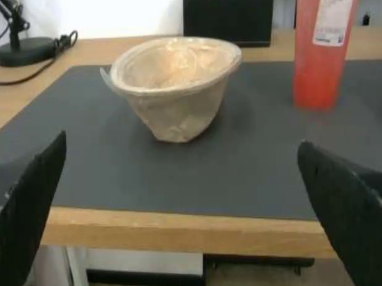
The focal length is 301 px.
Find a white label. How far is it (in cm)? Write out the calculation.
Pixel: (333, 12)
Edge pixels: (318, 9), (350, 15)
Size in the image = √((350 - 318)² + (15 - 9)²) = 33 px
True size ≈ 3.8 cm
Depth = focal length · true size / size in the image = 301 · 3.8 / 33 = 34.7 cm
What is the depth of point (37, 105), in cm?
48.6
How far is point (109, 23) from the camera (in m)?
0.866
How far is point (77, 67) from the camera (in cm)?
63.7
